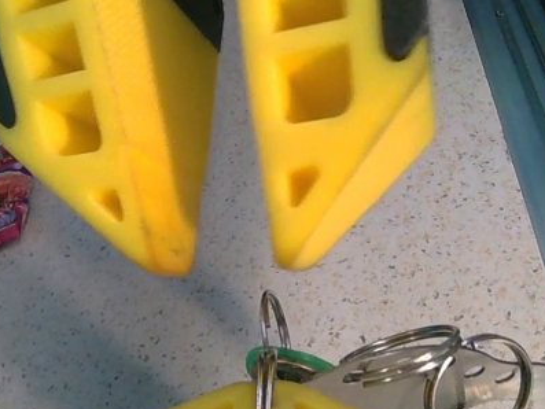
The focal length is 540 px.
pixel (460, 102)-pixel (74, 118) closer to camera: Pixel (74, 118)
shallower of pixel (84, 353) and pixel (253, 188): Pixel (84, 353)
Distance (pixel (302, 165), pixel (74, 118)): 0.042 meters
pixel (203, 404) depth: 0.080 meters
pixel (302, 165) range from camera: 0.078 meters
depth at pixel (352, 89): 0.074 meters
